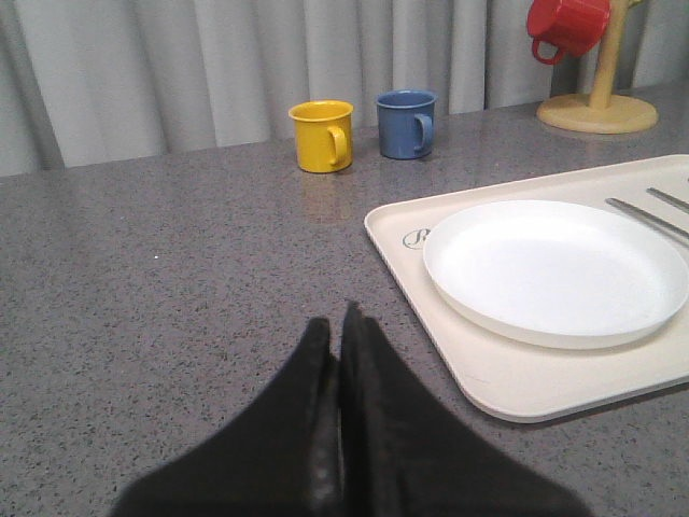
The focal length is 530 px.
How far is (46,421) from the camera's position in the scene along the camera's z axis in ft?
1.049

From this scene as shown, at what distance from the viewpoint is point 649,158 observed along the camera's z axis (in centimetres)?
60.3

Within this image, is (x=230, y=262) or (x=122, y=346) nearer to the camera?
(x=122, y=346)

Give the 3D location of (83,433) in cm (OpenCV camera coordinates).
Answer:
(-15.2, 11.6, 30.9)

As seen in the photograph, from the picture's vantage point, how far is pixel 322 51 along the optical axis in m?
0.717

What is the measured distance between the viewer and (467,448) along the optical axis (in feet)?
0.226

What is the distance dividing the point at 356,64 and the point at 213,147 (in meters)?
0.234

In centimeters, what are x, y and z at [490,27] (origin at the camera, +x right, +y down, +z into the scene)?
(21.1, -30.1, 77.3)

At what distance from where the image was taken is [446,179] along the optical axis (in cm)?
59.7

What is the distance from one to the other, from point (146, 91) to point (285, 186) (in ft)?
0.799

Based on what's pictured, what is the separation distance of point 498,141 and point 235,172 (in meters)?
0.341

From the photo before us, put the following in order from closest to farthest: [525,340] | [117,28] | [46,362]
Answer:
[525,340], [46,362], [117,28]

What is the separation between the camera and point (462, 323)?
1.205 ft

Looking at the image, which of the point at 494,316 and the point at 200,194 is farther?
the point at 200,194

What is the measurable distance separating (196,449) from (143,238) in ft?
1.589

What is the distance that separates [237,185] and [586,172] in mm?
383

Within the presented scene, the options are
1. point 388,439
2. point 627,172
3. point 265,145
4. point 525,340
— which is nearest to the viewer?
point 388,439

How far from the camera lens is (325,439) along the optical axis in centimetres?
7.9

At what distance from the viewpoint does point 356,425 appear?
0.089 metres

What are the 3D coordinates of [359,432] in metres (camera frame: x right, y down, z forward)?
(0.002, 0.032, 0.086)

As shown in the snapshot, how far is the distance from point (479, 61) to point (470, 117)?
0.081 meters

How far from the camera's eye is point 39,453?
0.980 feet
